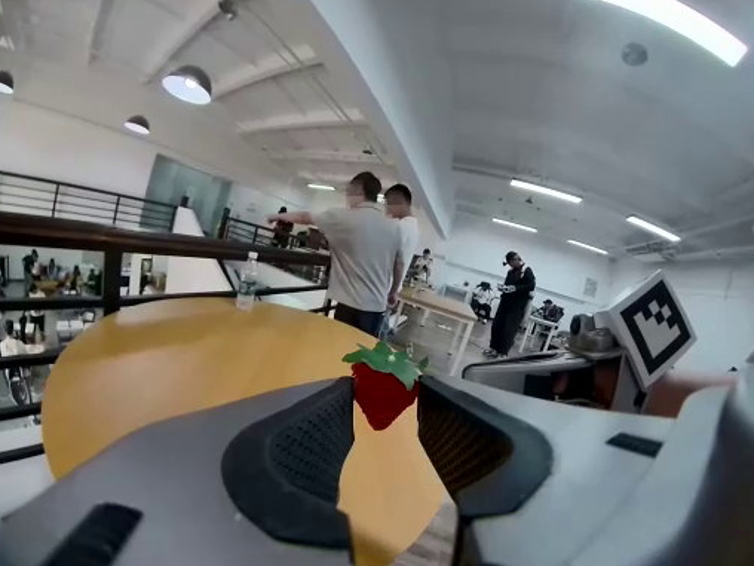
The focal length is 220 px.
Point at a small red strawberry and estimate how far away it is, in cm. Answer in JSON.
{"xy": [385, 376], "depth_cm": 8.0}
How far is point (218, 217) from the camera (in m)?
5.00
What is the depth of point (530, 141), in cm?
306.4
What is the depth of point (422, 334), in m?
3.73
